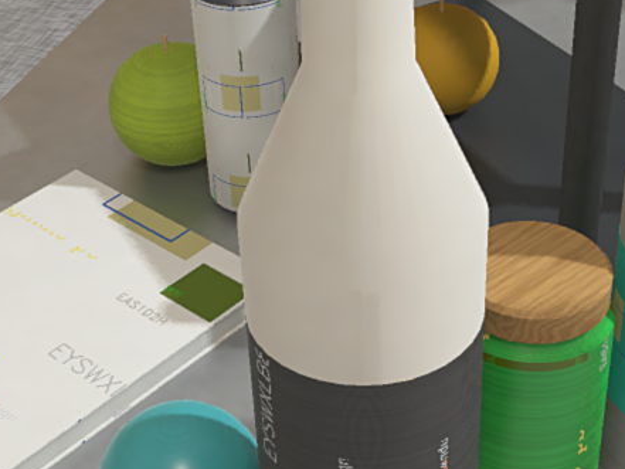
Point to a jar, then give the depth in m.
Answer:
(542, 377), 0.476 m

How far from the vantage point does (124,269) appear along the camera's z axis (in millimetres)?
663

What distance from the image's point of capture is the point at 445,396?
40.5cm

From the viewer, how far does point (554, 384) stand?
0.479m

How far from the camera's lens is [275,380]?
0.407 m

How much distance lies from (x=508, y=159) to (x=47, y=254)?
0.834 ft

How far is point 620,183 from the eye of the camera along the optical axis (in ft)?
2.311

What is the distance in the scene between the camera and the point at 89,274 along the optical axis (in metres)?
0.661

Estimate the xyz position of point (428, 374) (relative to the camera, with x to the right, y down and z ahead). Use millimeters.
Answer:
(35, 42, 395)

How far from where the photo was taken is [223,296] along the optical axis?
64.2 cm

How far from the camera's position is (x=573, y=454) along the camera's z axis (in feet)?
1.657

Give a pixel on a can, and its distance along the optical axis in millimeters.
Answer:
[243, 63], 658 millimeters

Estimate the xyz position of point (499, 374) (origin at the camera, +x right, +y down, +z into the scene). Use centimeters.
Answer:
(6.7, 5.1, 48.0)
